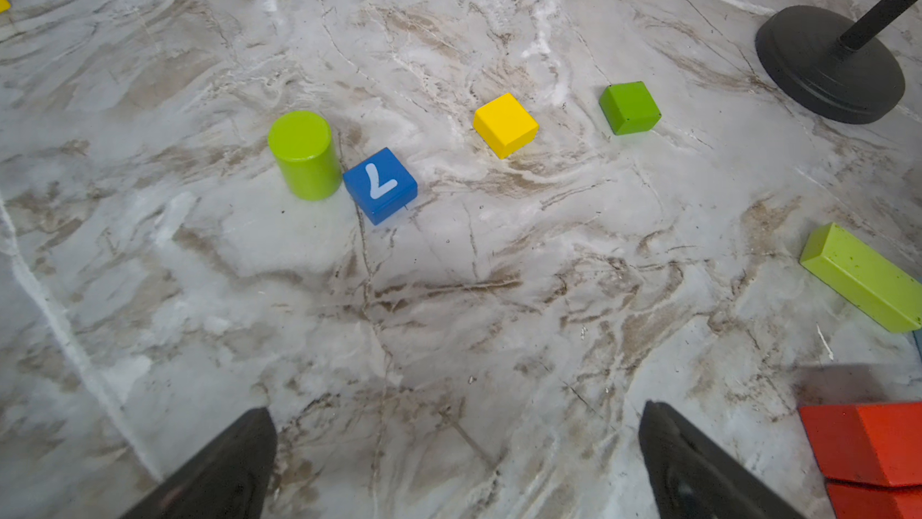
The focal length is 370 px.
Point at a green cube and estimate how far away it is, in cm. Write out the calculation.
Location: (630, 107)
Edges: (617, 84), (641, 132)
Size in pixels = sqrt((641 - 617)^2 + (132 - 84)^2) = 54 px
Actual size ≈ 3.5 cm
Depth = focal length * actual size / size in pixels = 370 * 3.5 / 54 = 24.0 cm
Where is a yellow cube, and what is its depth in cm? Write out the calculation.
Location: (504, 124)
Edges: (487, 103), (523, 146)
Size in pixels = sqrt((523 - 487)^2 + (146 - 103)^2) = 56 px
Actual size ≈ 3.4 cm
Depth = focal length * actual size / size in pixels = 370 * 3.4 / 56 = 22.5 cm
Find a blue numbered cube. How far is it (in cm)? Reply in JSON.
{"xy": [380, 186], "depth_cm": 20.2}
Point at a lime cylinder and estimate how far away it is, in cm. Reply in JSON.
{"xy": [305, 151], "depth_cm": 18.0}
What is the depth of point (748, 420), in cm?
19.0
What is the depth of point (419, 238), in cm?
20.9
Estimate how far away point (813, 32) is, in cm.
30.7
